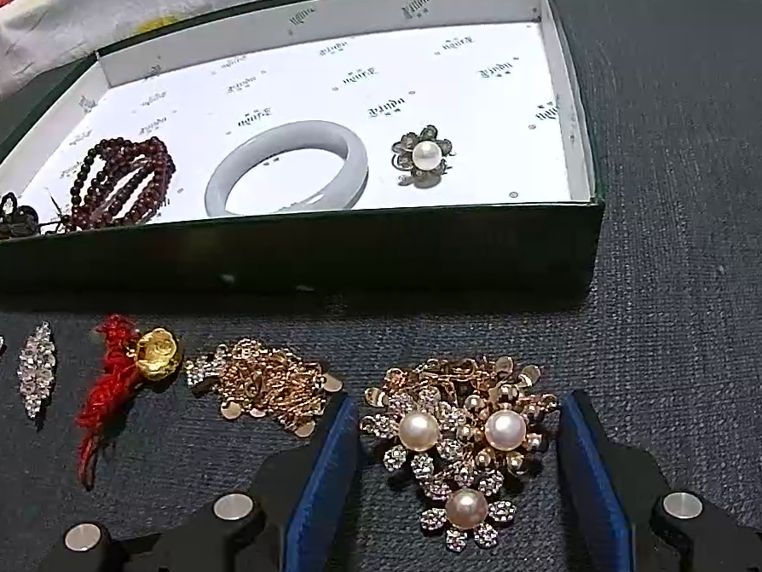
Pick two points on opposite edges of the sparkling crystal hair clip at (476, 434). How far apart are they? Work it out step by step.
Actual size ≈ 3.7 cm
Edge pixels: (412, 475), (542, 394)
Size in pixels = sqrt((542 - 412)^2 + (475 - 394)^2) = 153 px
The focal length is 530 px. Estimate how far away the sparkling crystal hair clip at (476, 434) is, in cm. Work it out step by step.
Depth = focal length * actual size / size in pixels = 530 * 3.7 / 153 = 12.8 cm
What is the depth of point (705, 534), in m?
0.07
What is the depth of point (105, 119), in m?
0.28
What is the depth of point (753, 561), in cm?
6.3
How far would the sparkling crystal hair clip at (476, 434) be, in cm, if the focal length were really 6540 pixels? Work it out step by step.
Depth = focal length * actual size / size in pixels = 6540 * 3.7 / 153 = 158.2 cm
